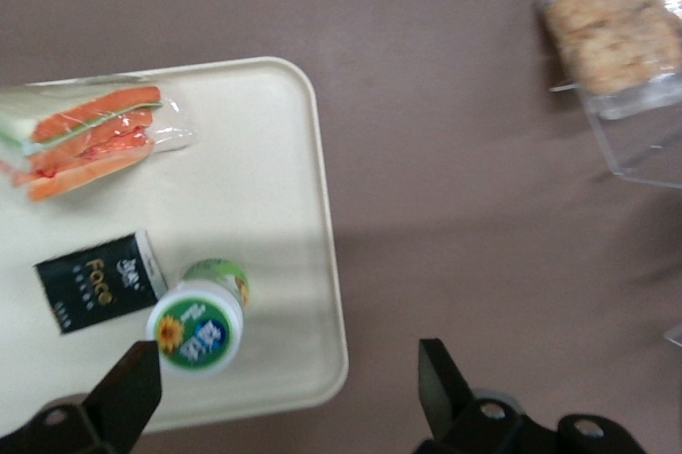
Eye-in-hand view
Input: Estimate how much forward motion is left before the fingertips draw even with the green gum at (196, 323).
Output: Approximately 9.4 cm.
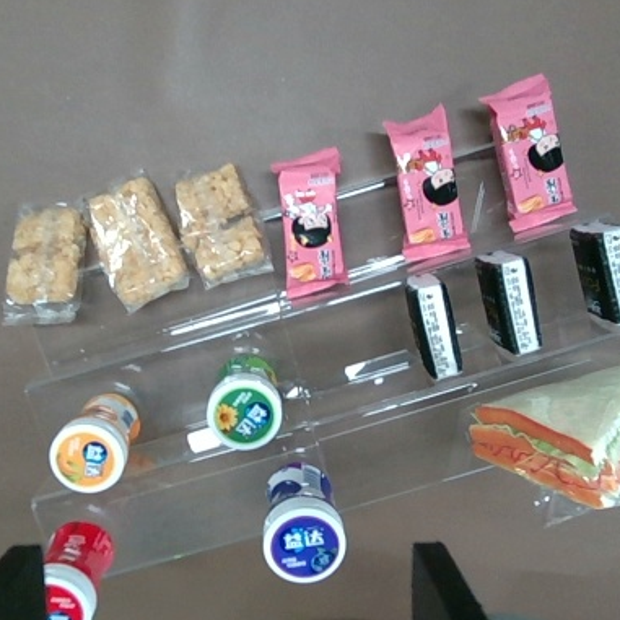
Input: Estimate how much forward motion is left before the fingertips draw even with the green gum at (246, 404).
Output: Approximately 30.1 cm.
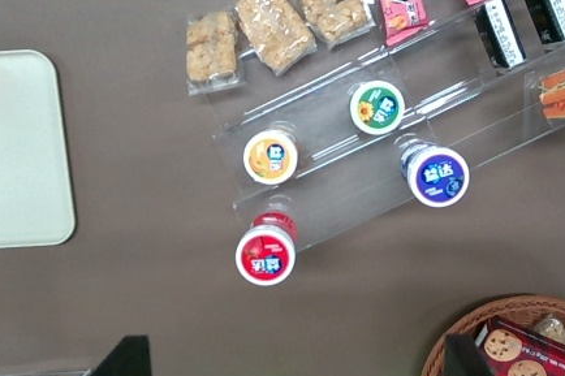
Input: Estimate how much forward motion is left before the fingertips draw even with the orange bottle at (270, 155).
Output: Approximately 36.7 cm.
